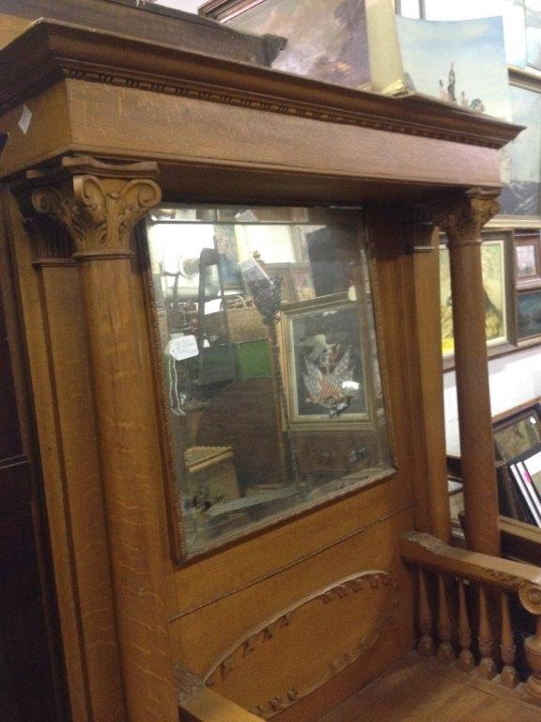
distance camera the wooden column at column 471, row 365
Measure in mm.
I'd estimate 2946 millimetres.

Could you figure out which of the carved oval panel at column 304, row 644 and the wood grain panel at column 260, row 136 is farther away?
Looks like the carved oval panel.

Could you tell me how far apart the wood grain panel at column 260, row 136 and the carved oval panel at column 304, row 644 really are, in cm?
The distance is about 135.6 centimetres.

